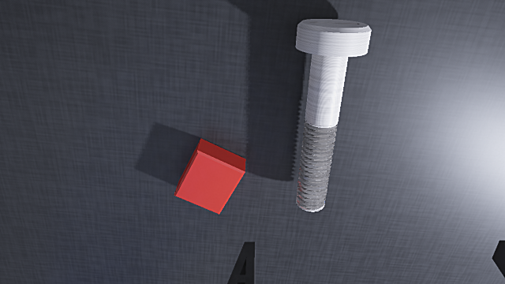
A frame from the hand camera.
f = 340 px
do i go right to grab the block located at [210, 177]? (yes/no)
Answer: No
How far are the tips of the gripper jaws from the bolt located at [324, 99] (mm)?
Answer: 93
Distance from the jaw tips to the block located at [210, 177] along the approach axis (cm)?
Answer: 10
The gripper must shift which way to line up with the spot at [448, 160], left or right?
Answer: right
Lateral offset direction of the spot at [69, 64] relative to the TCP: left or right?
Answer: left
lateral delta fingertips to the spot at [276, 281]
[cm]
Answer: left 2
